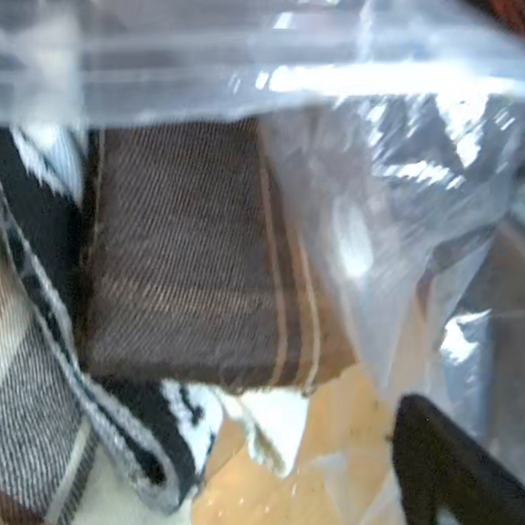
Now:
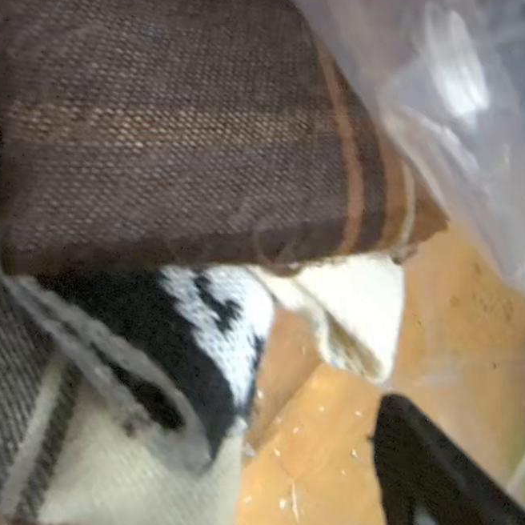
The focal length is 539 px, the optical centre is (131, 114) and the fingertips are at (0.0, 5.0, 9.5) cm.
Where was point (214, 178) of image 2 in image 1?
[203, 331]
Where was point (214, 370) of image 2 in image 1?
[187, 449]
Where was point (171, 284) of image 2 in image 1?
[166, 391]
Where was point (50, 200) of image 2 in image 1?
[116, 334]
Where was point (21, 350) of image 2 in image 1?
[63, 419]
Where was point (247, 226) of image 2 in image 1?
[217, 362]
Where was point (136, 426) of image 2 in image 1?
[133, 478]
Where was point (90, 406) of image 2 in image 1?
[105, 462]
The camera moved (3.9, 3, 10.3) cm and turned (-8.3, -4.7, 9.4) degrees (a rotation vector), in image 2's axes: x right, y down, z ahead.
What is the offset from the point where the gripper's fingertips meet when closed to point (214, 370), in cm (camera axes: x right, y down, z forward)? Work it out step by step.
Match in image 1: (187, 449)
Lens distortion: small, but non-square pixels can throw off triangulation
Estimated depth ≈ 12.9 cm
Right of the camera ≈ 2.0 cm
Down from the camera ≈ 5.7 cm
From the fingertips = (right, down, depth) - fingertips = (2.0, 5.7, 12.9) - (0.0, 5.0, 9.5) = (2.0, 0.7, 3.4) cm
Between the fingers? no
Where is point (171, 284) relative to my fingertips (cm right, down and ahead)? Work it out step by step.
Match in image 1: (166, 391)
Lens distortion: small
Without the rotation = (166, 391) rotated by (8.3, 4.7, -9.4) degrees = (244, 289)
Shift in x = 244 - 171 = 73 px
Pixels from centre = 244 - 131 = 113 px
Depth = (focal length · move right - pixels from centre · move ahead) / shift = (539 · 3.9 - 113 · 10.3) / 73 = (2102.1 - 1163.9) / 73 = 938.2 / 73 = 12.9 cm
Right of the camera ≈ 1.0 cm
Down from the camera ≈ 3.8 cm
From the fingertips = (right, down, depth) - fingertips = (1.0, 3.8, 12.9) - (0.0, 5.0, 9.5) = (1.0, -1.2, 3.4) cm
Between the fingers? no
